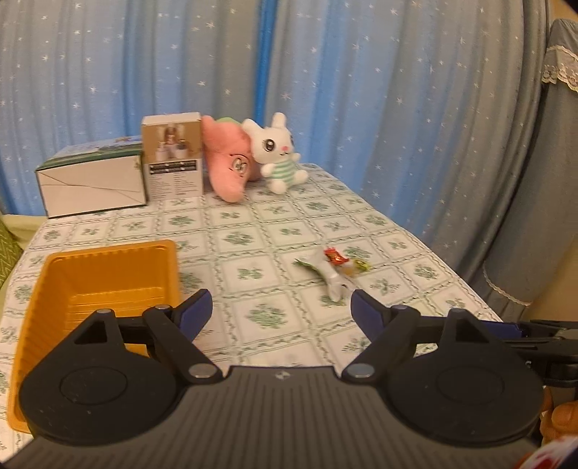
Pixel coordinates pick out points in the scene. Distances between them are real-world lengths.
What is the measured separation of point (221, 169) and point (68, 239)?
1.240 feet

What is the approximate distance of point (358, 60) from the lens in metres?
0.746

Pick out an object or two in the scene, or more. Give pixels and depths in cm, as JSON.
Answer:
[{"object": "brown product box", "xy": [172, 158], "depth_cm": 54.9}, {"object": "orange plastic tray", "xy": [108, 267], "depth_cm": 33.0}, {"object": "pink plush", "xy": [229, 167], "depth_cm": 60.2}, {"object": "white-green box", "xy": [92, 180], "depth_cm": 47.9}, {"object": "white packet", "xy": [331, 276], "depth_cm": 39.5}, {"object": "red candy", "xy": [335, 256], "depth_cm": 44.7}]

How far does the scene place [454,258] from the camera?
3.756 ft

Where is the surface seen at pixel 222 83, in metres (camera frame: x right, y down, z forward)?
(-0.170, -0.415, 0.683)

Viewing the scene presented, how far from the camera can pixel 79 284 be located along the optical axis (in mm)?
317

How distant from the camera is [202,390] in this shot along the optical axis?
0.171 feet

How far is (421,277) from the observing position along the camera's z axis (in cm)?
43.6

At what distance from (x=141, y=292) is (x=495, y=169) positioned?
130.4 cm

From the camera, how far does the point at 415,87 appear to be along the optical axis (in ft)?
2.486

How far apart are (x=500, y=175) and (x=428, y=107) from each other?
501 millimetres

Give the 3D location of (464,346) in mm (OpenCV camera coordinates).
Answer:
(54, 35, 61)

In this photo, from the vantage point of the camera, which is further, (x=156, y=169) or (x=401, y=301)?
(x=156, y=169)

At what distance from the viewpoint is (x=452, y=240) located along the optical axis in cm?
111.5

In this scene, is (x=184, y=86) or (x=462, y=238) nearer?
(x=184, y=86)

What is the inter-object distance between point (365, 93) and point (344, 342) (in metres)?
0.807

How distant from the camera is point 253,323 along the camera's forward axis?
33.7cm

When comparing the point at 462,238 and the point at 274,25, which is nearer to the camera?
the point at 274,25
